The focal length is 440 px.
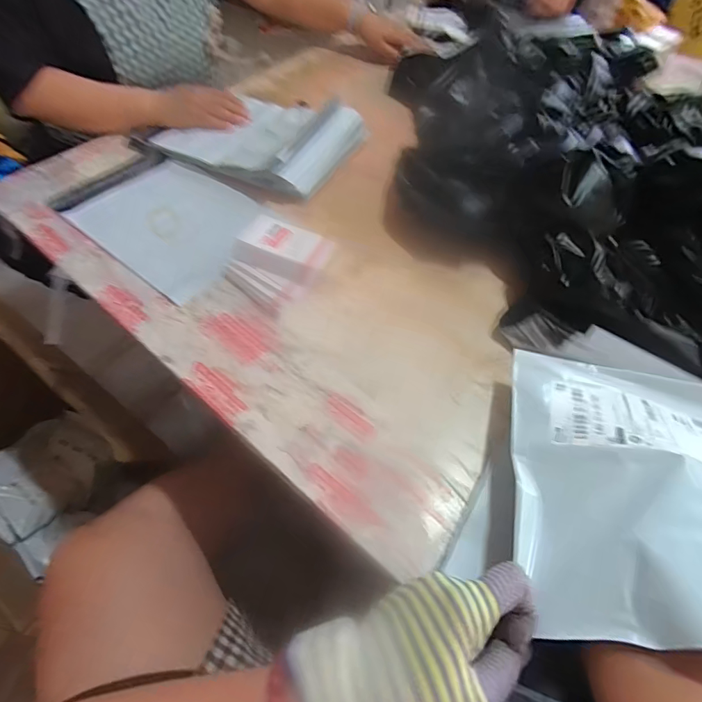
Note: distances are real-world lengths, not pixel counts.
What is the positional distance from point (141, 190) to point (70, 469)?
28.11 inches

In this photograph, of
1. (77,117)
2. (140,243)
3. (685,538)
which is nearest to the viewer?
(685,538)

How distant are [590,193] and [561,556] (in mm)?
376

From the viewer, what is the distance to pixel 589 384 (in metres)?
0.40

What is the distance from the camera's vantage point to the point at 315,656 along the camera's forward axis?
9.71 inches

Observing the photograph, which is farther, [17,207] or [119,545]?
[17,207]

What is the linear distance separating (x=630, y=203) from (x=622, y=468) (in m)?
0.33

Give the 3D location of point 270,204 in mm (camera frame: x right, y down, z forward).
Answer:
(-114, -205, 618)

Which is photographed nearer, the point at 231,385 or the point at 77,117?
the point at 231,385

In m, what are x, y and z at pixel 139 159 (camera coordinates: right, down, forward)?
(-0.338, -0.305, 0.702)

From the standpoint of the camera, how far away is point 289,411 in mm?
445

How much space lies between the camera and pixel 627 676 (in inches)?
9.49

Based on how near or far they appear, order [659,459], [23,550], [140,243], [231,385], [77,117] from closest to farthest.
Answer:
1. [659,459]
2. [231,385]
3. [140,243]
4. [77,117]
5. [23,550]

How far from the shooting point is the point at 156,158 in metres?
0.70

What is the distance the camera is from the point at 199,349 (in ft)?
1.62

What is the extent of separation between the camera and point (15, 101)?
0.68 meters

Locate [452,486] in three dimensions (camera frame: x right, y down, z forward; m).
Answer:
(0.092, 0.122, 0.399)

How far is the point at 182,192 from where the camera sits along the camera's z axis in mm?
641

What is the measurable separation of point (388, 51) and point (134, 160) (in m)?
0.55

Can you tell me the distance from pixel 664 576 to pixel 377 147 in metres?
0.68

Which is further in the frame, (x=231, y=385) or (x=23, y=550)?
(x=23, y=550)

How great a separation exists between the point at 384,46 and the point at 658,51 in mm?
557

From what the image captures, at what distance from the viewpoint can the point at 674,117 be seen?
2.146ft
